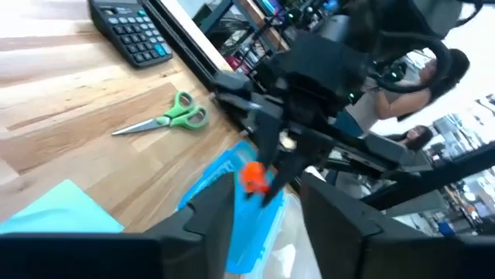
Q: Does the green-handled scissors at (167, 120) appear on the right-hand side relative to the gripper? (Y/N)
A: N
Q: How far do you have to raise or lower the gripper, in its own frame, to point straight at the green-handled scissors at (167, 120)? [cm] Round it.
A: 5 cm down
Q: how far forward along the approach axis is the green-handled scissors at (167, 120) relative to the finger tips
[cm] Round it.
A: 30 cm
